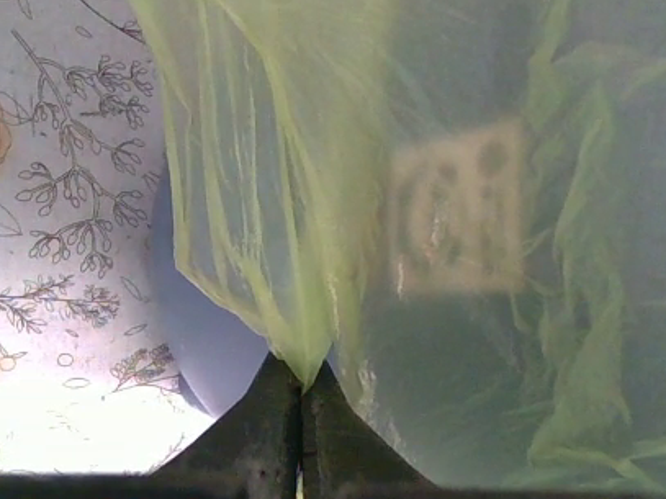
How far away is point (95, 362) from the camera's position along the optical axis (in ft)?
0.88

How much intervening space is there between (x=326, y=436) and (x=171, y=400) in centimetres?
21.6

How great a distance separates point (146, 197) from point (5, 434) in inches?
4.57

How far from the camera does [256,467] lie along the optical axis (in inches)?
3.12

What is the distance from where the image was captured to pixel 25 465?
0.807 ft

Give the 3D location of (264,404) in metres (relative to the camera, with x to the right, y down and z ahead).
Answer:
(-0.012, 0.026, 0.105)

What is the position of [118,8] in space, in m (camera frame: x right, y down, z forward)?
(-0.094, -0.105, 0.281)

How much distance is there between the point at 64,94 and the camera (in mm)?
264

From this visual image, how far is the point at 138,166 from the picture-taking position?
0.28m

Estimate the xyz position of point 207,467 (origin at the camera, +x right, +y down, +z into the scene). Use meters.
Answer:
(-0.016, 0.028, 0.079)

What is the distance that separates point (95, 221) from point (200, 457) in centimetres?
21.0

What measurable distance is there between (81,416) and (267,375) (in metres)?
0.17

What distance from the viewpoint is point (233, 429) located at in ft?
0.31

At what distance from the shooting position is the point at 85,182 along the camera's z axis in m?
0.27

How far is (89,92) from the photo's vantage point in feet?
0.89

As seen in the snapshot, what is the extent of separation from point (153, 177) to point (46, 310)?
75mm

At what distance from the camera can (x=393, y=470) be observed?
0.08 m
